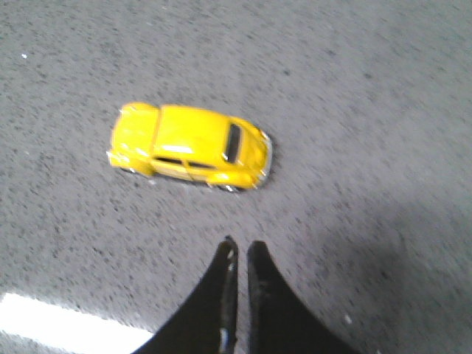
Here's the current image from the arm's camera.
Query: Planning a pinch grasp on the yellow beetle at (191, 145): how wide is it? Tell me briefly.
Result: 1.9 in, roughly.
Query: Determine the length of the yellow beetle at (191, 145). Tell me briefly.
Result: Roughly 4.3 in.
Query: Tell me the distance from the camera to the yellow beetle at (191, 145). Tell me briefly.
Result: Depth: 8.8 in.
